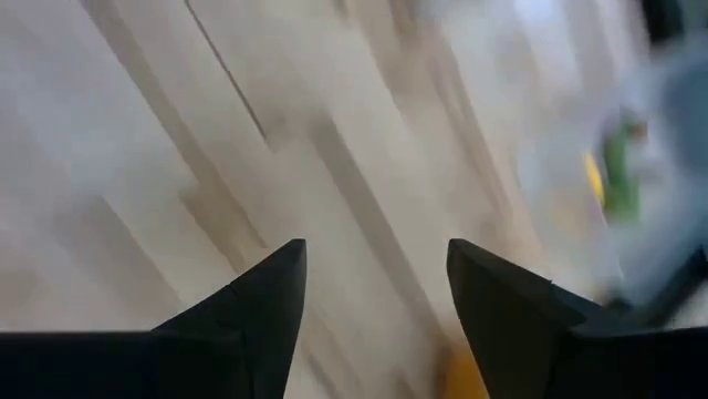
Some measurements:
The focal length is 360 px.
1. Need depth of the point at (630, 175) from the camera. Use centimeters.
Somewhere near 31.9 cm.
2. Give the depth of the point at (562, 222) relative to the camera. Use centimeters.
Depth: 28.7 cm.
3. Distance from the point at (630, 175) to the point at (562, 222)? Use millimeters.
My estimate is 95 mm.
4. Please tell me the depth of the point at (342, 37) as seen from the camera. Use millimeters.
Its depth is about 225 mm.
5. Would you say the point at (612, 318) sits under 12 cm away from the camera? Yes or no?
Yes.
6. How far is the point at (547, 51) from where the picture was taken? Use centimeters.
Depth: 29.2 cm.
